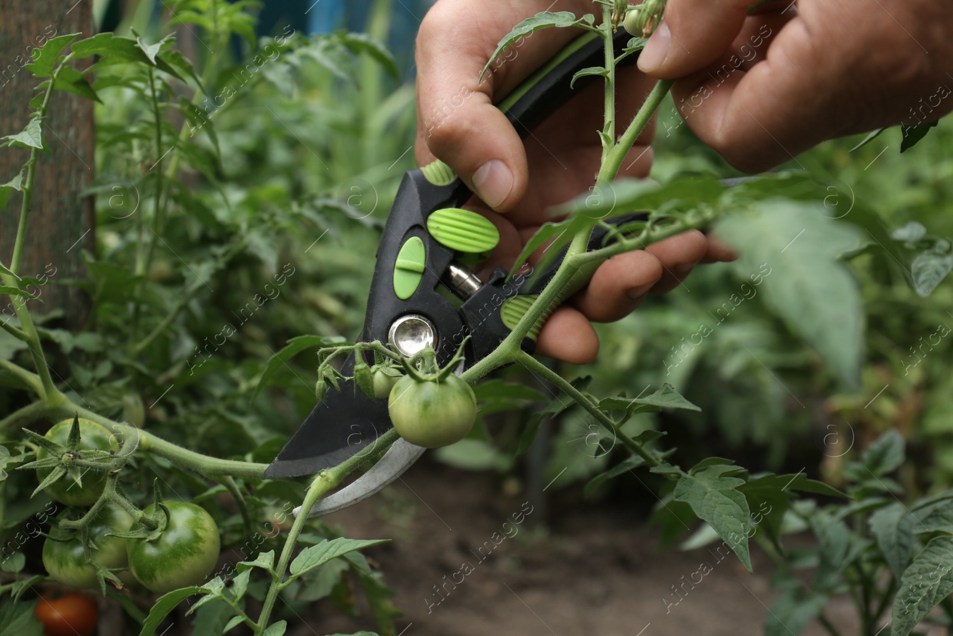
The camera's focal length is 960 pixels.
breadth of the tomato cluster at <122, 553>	61 mm
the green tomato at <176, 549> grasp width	29 mm
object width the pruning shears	64 mm
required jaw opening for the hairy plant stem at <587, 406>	3 mm
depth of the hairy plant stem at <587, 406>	302 mm
